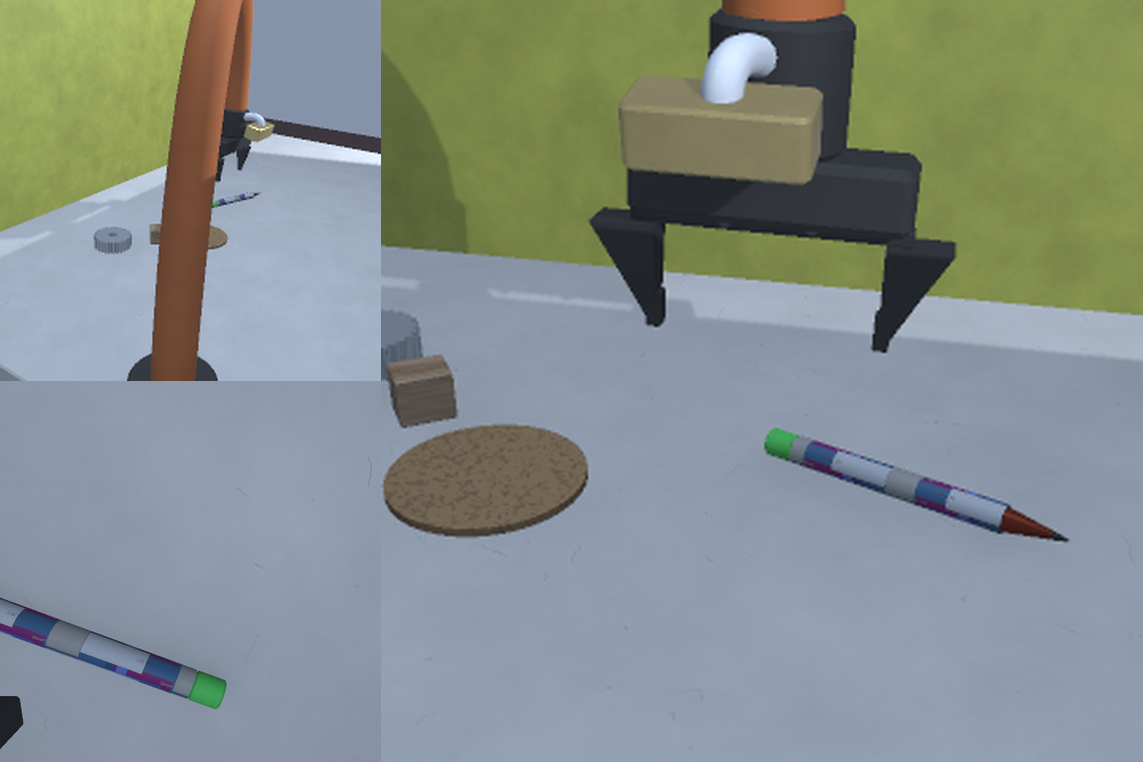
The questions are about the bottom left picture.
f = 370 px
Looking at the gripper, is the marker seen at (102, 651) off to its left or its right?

Left.

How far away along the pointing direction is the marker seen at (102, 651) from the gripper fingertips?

6.3 centimetres.

